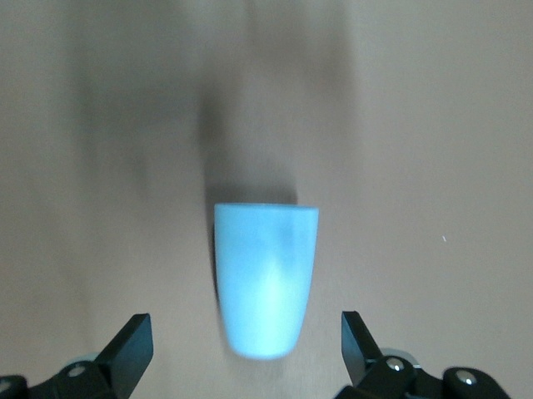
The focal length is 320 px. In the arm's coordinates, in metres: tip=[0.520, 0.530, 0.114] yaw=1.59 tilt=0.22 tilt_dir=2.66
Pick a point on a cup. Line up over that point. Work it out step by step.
Cup: at (267, 275)
Where the gripper would land: (243, 295)
Offset right in the image ≈ 0.016 m
Offset up in the image ≈ 0.014 m
Image right, in the arm's axes = (cos(yaw), sin(yaw)) = (cos(1.59), sin(1.59)) = (-0.019, 1.000)
Image up, in the arm's axes = (-sin(yaw), cos(yaw)) = (-1.000, -0.019)
Move = offset right * image right + offset up * image up = 0.016 * (-0.019, 1.000) + 0.014 * (-1.000, -0.019) = (-0.014, 0.016) m
Target = tip + move = (0.520, 0.530) + (-0.014, 0.016) = (0.506, 0.546) m
Distance to move = sqrt((-0.014)^2 + 0.016^2) = 0.021 m
Already lined up (within 0.02 m)? 0.021 >= 0.02, so no
